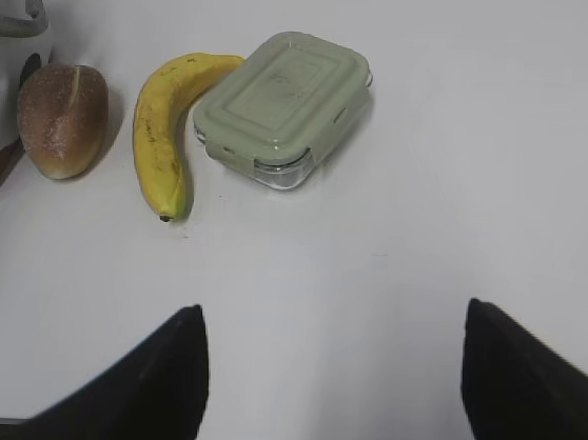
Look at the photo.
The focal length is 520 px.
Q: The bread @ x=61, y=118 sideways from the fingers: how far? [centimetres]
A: 21.0 centimetres to the left
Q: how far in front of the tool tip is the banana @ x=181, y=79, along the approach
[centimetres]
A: 38.5 centimetres
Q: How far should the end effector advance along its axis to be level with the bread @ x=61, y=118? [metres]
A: 0.320 metres
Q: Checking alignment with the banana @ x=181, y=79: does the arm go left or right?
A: Left
